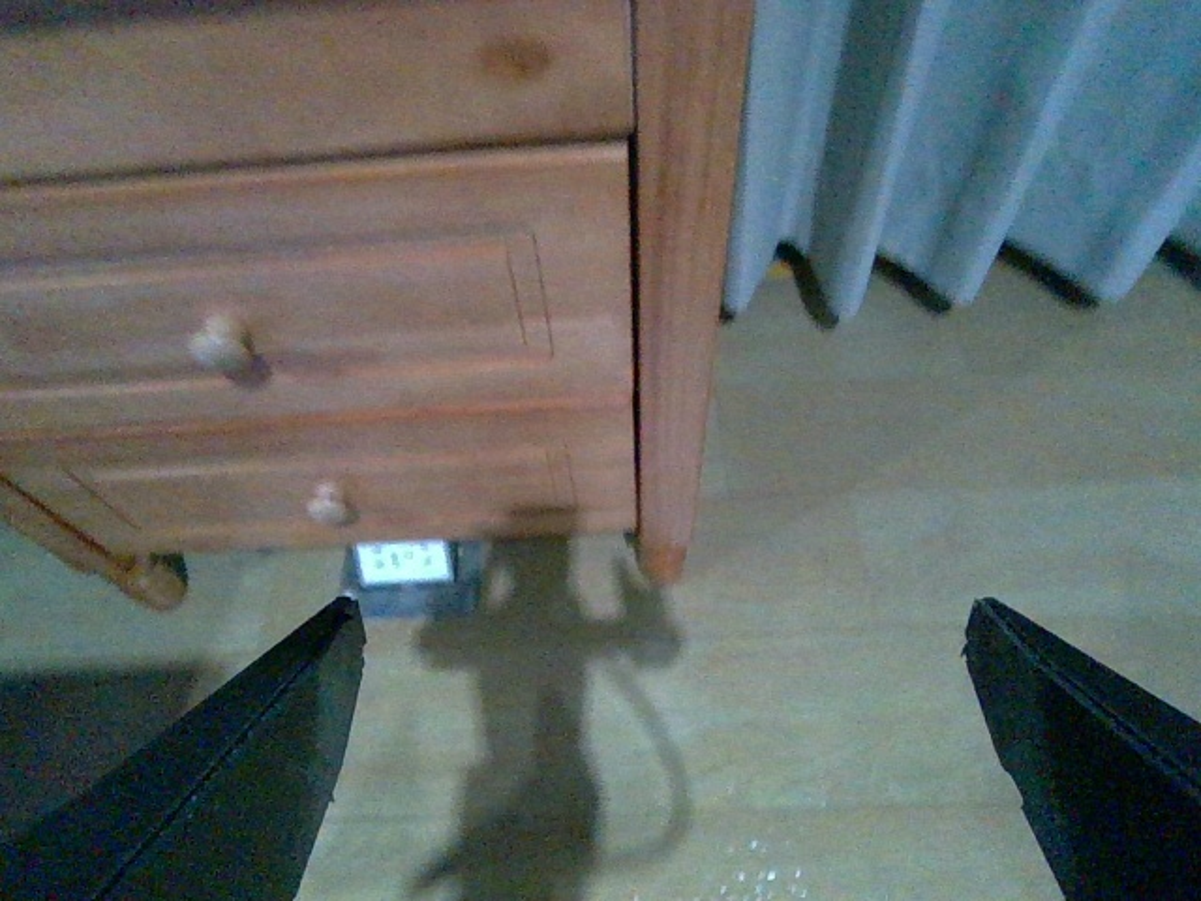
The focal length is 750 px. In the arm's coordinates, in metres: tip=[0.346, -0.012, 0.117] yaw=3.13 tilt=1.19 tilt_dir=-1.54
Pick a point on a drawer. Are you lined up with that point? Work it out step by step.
Drawer: pixel (321, 282)
Where the gripper would land if lowered vertically: below the picture
Error right in the picture ≈ -0.135 m
Error up in the picture ≈ 0.203 m
Picture right, in the arm's axes = (cos(yaw), sin(yaw)) = (cos(3.13), sin(3.13)) = (-1.000, 0.012)
Picture up, in the arm's axes = (-sin(yaw), cos(yaw)) = (-0.012, -1.000)
Move = error right × picture right + error up × picture up = -0.135 × (-1.000, 0.012) + 0.203 × (-0.012, -1.000) = (0.133, -0.205) m
Goal = tip + move = (0.346, -0.012) + (0.133, -0.205) = (0.479, -0.217) m
Length of the move = √(0.133² + (-0.205)²) = 0.244 m
Lined up (within 0.02 m)? 0.244 ≥ 0.02, so no
